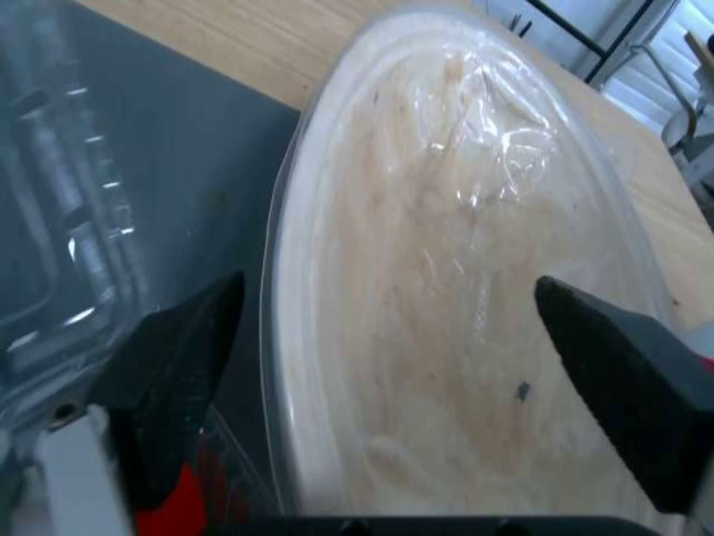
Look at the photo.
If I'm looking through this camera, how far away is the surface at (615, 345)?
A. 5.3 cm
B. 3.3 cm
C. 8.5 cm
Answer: C
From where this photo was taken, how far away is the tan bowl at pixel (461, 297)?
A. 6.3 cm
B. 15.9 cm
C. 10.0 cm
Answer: B
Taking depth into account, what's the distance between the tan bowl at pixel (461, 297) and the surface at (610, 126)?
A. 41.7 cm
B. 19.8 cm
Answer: A
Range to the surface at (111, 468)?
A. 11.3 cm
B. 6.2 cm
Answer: B
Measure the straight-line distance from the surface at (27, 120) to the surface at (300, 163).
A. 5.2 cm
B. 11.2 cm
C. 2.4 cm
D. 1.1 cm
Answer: B
